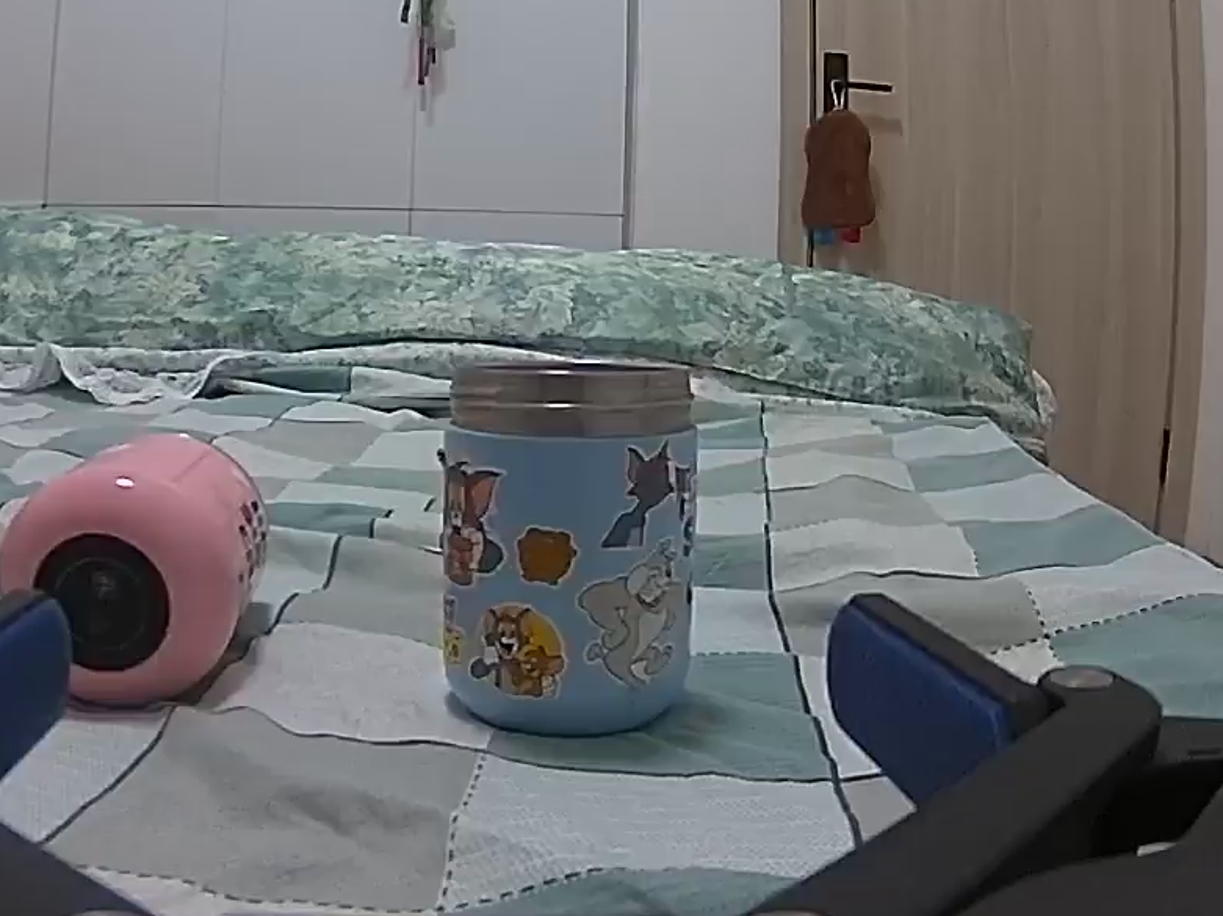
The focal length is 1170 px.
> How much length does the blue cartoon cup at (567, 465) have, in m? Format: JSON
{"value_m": 0.112}
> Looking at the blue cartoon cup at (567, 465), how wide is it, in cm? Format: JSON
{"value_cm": 7.6}
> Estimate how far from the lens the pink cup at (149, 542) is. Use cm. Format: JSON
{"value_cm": 34.4}
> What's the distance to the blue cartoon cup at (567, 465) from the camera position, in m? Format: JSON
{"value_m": 0.334}
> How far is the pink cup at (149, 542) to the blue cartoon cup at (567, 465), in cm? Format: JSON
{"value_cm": 12.9}
